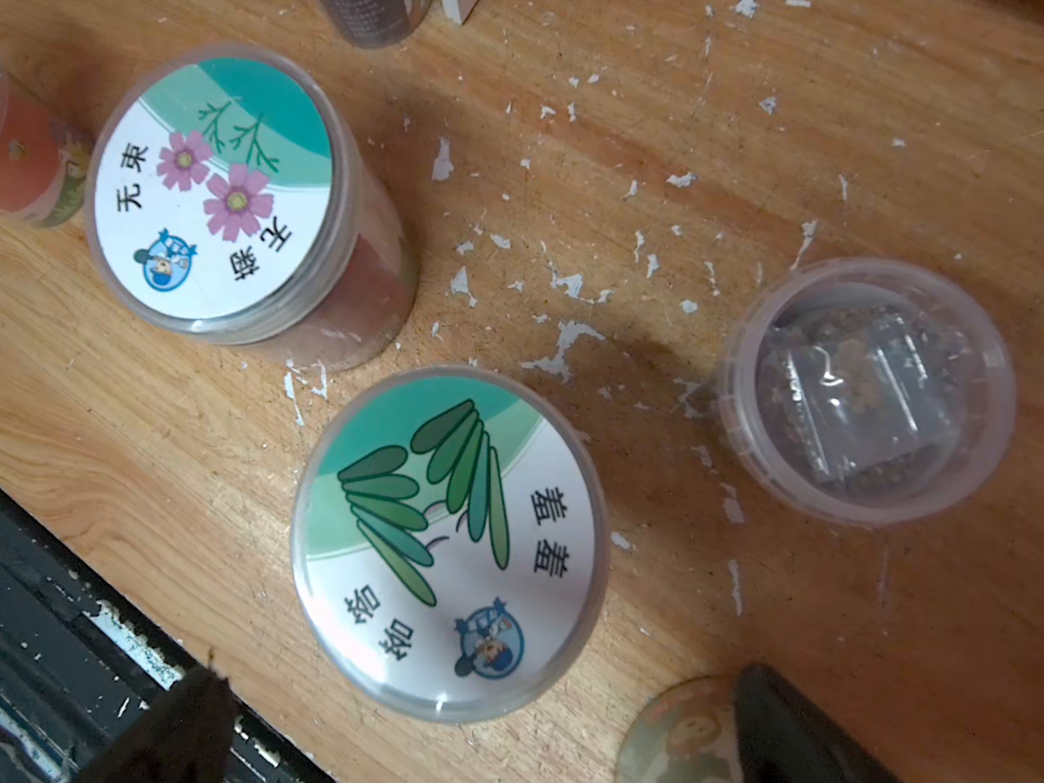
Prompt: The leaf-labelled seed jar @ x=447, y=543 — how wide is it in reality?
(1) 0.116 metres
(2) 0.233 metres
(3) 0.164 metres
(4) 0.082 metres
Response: (4) 0.082 metres

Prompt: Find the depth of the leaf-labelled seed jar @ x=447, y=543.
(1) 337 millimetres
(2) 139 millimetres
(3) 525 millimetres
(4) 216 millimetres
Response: (2) 139 millimetres

